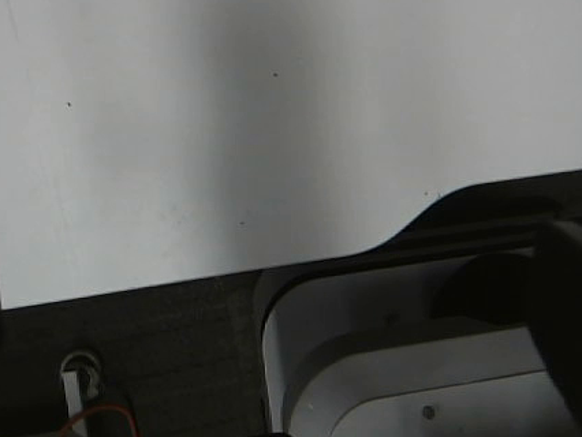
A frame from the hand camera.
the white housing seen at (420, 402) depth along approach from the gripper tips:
295 millimeters.
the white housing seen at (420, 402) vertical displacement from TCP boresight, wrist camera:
298 millimeters down.
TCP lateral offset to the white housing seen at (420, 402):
118 millimeters right.
